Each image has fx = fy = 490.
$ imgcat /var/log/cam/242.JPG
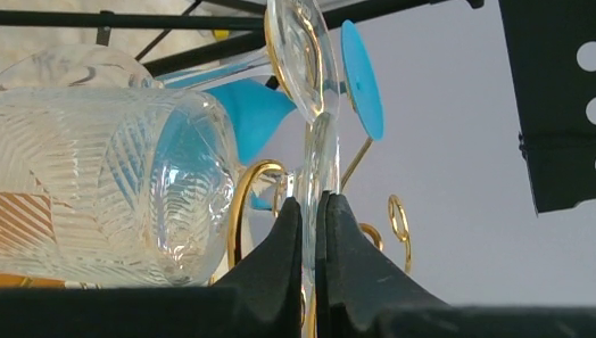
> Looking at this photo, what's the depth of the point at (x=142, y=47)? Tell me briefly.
Roughly 68.3cm.
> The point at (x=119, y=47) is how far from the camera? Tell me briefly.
Looks like 63.6cm.
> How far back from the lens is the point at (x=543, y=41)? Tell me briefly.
It's about 37.0cm away.
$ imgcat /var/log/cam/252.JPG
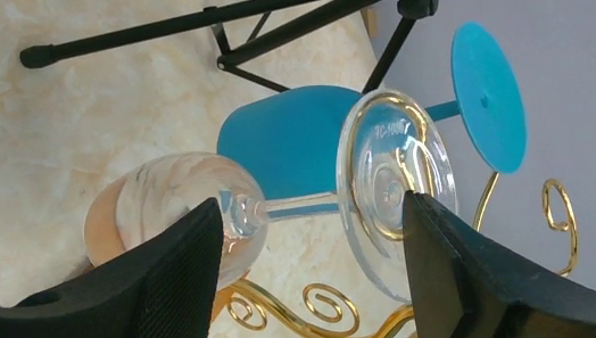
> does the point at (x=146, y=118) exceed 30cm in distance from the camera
Yep
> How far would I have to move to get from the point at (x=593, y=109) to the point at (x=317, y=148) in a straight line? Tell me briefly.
Close to 61.9cm.
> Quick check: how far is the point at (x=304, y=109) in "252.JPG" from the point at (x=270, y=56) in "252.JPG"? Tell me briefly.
About 36.1cm, straight-line.
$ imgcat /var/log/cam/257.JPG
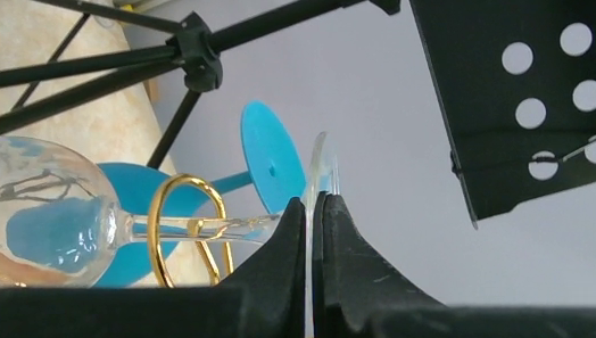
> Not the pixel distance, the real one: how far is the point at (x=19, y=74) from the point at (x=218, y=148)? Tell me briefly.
I'd say 55.2cm.
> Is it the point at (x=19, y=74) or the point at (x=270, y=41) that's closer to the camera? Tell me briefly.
The nearer one is the point at (x=19, y=74).
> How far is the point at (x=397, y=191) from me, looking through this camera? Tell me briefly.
85.2cm.
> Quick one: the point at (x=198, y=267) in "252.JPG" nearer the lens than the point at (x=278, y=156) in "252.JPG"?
Yep
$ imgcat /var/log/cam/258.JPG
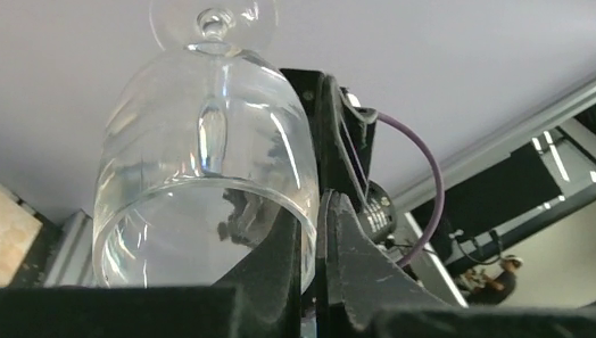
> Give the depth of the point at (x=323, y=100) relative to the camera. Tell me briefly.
About 23.8cm from the camera.
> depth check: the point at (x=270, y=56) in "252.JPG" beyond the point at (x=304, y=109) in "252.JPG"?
Yep
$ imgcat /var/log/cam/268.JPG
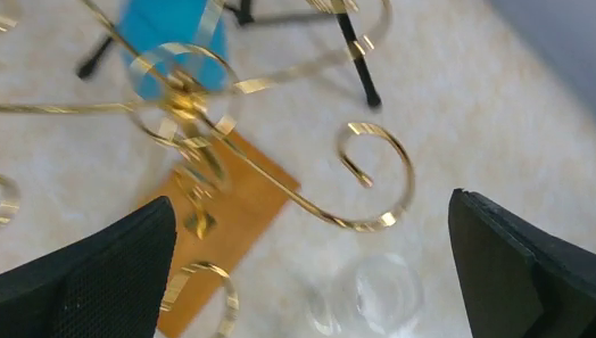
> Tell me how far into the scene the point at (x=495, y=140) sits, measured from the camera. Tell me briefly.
The point at (x=495, y=140) sits about 65.7cm away.
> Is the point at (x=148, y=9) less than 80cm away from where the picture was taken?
Yep
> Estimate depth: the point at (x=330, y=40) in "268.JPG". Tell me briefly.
The depth is 66.3cm.
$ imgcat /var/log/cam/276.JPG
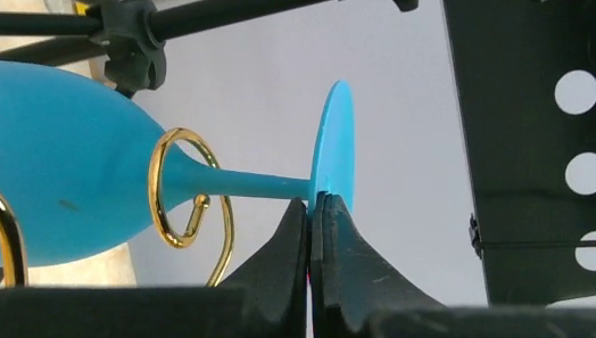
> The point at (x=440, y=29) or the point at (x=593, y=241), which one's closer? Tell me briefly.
Closer: the point at (x=593, y=241)
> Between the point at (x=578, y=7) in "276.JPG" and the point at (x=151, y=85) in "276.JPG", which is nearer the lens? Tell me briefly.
That's the point at (x=578, y=7) in "276.JPG".
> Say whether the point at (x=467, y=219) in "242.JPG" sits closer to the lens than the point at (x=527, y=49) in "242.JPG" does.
Nope
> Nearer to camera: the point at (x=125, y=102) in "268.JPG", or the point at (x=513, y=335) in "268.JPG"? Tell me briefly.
Should be the point at (x=513, y=335) in "268.JPG".
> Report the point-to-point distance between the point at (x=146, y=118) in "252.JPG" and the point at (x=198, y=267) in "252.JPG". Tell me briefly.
It comes to 40.1cm.
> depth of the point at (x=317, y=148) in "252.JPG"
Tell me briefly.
About 28.5cm.
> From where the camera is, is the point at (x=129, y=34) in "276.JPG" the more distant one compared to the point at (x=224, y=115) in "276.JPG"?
Nope
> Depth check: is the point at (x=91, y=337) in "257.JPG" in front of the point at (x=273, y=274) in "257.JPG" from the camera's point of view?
Yep
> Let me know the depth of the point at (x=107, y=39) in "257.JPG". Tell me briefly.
Close to 77.1cm.
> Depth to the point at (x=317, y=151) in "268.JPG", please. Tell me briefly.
The camera is 60.8cm from the point at (x=317, y=151) in "268.JPG".
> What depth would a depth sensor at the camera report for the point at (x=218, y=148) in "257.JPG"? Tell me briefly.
91.0cm.
